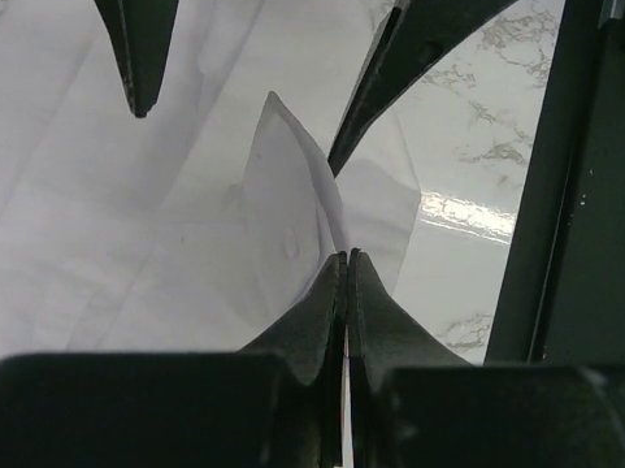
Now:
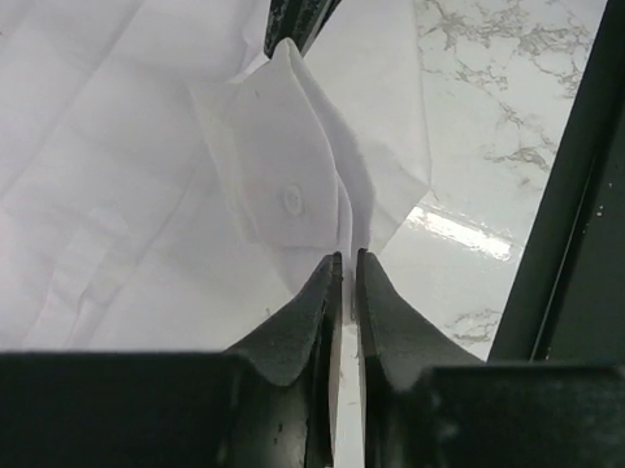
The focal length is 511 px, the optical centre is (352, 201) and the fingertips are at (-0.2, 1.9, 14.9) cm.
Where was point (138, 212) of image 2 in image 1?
[114, 258]
